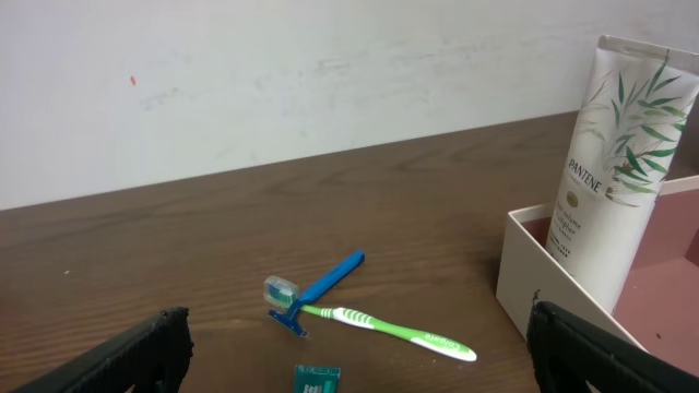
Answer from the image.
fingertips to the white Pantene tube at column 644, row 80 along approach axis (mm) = 109
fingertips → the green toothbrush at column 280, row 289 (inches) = 9.4
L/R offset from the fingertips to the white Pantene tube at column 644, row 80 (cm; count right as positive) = 14.3
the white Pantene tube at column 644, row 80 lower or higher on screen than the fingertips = higher
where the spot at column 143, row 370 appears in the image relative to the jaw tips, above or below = below
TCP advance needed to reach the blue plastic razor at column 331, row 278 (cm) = 20.1
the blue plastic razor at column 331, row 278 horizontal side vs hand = left
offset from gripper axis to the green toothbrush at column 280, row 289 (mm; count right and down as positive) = [-65, 143]
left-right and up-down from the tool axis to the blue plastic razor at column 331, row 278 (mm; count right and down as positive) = [-20, 148]
